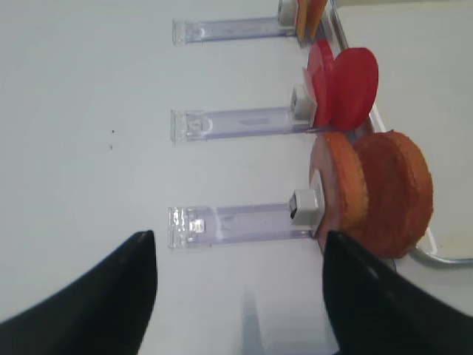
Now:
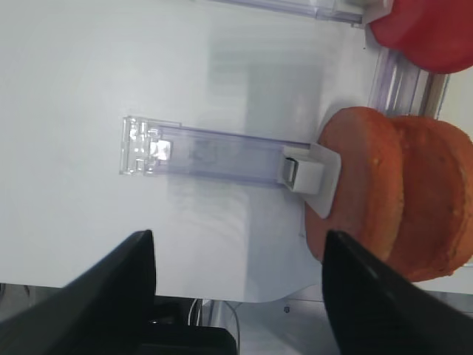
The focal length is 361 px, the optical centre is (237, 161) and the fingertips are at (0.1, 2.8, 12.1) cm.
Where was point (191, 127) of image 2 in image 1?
[216, 208]
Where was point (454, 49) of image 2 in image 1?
[357, 106]
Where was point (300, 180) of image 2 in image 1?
[300, 202]
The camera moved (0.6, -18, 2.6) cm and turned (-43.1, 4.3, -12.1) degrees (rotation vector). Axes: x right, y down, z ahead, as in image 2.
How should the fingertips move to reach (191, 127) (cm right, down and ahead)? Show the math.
Same point in image 1: (216, 208)
Lens distortion: small
Without the rotation = (216, 208) rotated by (43.1, -4.3, 12.1) degrees = (202, -108)
Shift in y = -108 - 127 = -235 px
Pixels from centre = -108 - 161 = -269 px
Depth = (focal length × move down - pixels from centre × move ahead) / shift = (361 × (-18) - (-269) × 2.6) / (-235) = (-6498 - (-699.4)) / (-235) = -5798.6 / (-235) = 24.7 cm
Right of the camera = (x - centre x) × depth / focal length = (191 - 237) × 24.7 / 361 = -3.1 cm
Down from the camera = (y - centre y) × depth / focal length = (127 - 161) × 24.7 / 361 = -2.3 cm
From the fingertips = (right, down, depth) - fingertips = (-3.1, -2.3, 24.7) - (0.1, 2.8, 12.1) = (-3.2, -5.1, 12.6) cm
Is that point where the fingertips would close? no
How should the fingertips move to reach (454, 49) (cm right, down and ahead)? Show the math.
Same point in image 1: (357, 106)
Lens distortion: small
Without the rotation = (357, 106) rotated by (43.1, -4.3, 12.1) degrees = (433, -235)
Shift in y = -235 - 49 = -284 px
Pixels from centre = -235 - 161 = -396 px
Depth = (focal length × move down - pixels from centre × move ahead) / shift = (361 × (-18) - (-396) × 2.6) / (-284) = (-6498 - (-1029.6)) / (-284) = -5468.4 / (-284) = 19.3 cm
Right of the camera = (x - centre x) × depth / focal length = (454 - 237) × 19.3 / 361 = 11.6 cm
Down from the camera = (y - centre y) × depth / focal length = (49 - 161) × 19.3 / 361 = -6.0 cm
From the fingertips = (right, down, depth) - fingertips = (11.6, -6.0, 19.3) - (0.1, 2.8, 12.1) = (11.5, -8.8, 7.2) cm
Is that point where the fingertips would close? no
